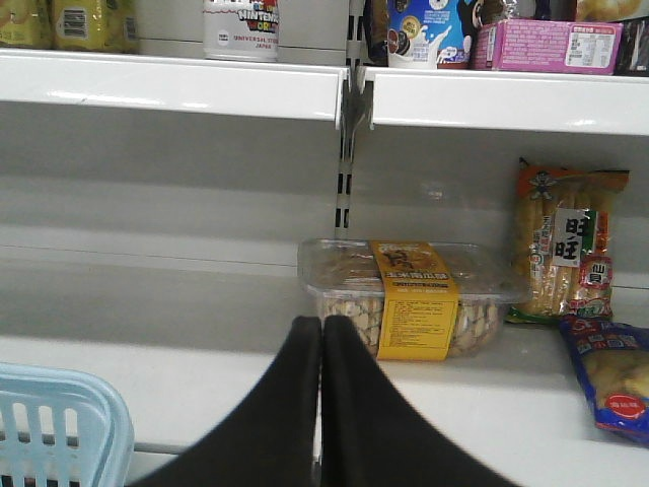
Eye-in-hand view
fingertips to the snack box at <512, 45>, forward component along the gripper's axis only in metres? 0.277 meters.
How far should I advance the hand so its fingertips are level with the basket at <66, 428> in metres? 0.159 meters.
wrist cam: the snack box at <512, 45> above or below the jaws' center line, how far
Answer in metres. Up 0.064 meters.
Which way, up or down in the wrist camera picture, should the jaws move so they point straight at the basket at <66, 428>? Down.
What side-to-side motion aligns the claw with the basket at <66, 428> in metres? Left 0.165 meters.
